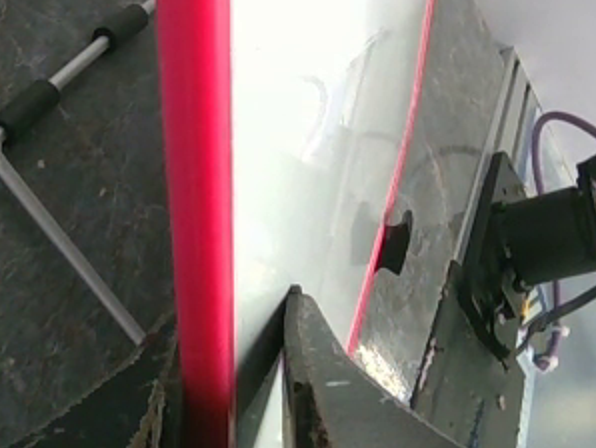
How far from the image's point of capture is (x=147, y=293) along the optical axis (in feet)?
0.880

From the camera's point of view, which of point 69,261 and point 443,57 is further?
point 443,57

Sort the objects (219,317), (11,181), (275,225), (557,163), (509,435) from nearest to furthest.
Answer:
(219,317)
(275,225)
(11,181)
(509,435)
(557,163)

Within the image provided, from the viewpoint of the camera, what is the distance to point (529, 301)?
1.957ft

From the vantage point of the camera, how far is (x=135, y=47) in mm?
297

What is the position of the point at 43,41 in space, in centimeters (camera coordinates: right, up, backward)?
(-8.5, 6.1, -25.7)

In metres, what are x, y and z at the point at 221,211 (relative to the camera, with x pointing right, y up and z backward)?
(-0.008, 0.001, -0.084)

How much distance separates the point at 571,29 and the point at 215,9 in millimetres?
790

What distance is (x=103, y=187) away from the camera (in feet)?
0.863

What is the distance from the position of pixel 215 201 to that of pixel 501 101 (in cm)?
67.7

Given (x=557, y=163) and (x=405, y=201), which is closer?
(x=405, y=201)

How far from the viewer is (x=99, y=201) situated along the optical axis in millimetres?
259

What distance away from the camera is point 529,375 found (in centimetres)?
57.6

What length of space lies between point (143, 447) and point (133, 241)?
0.195 m

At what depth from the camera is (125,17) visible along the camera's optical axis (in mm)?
293

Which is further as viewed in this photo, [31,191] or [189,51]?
[31,191]

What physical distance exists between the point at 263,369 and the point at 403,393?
29.1cm

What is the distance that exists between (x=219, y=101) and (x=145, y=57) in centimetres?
23.6

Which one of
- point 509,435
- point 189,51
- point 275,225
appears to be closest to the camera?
point 189,51

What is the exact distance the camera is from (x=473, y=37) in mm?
707

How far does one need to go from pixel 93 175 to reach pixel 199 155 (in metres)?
0.191

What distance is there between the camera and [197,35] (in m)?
0.072

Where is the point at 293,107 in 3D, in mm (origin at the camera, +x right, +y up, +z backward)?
(-1, 19, -124)
